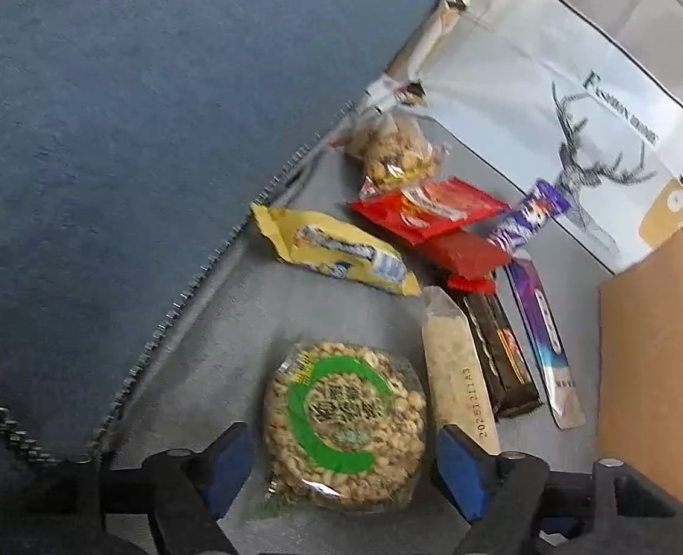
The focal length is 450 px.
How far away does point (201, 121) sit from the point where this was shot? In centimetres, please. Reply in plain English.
Its depth is about 13.0 centimetres.
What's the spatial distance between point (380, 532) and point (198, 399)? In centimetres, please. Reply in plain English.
About 11.1 centimetres.
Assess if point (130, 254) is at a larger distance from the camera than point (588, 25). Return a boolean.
False
